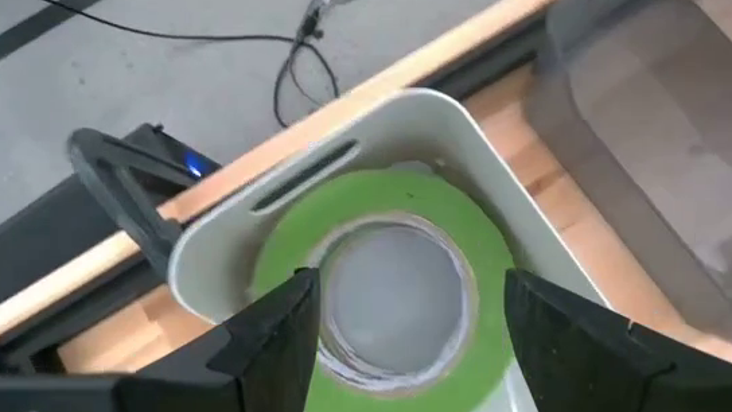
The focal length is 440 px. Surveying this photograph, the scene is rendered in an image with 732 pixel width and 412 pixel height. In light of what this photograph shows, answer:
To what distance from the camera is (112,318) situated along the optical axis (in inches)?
10.12

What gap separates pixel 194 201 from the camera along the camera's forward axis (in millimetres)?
256

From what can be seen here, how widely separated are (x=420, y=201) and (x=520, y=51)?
0.112 meters

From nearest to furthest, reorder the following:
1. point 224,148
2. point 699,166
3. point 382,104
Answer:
point 382,104, point 699,166, point 224,148

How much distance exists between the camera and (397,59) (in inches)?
45.90

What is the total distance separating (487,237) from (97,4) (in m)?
1.455

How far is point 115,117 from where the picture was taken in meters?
1.201

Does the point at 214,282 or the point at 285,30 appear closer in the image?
the point at 214,282

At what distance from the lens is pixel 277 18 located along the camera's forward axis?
1202mm

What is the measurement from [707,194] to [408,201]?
0.177m

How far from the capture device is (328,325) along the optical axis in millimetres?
224

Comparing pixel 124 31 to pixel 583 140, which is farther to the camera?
pixel 124 31

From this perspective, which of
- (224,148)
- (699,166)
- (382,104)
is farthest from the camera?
(224,148)

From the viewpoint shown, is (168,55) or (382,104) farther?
(168,55)

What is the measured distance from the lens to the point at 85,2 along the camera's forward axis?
4.116 feet

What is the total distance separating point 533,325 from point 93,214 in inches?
26.64

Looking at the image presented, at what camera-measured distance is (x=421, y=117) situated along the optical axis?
19.1 centimetres

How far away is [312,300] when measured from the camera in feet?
0.303

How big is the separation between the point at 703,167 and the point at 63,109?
1.434 m

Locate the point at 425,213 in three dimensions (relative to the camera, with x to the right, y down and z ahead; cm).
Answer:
(2.7, 0.3, 19.9)

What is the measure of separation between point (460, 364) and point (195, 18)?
1.292 metres

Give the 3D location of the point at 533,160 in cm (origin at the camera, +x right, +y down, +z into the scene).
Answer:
(9.7, -2.6, 25.0)

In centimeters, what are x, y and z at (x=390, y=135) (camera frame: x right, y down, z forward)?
(1.2, -3.2, 20.1)
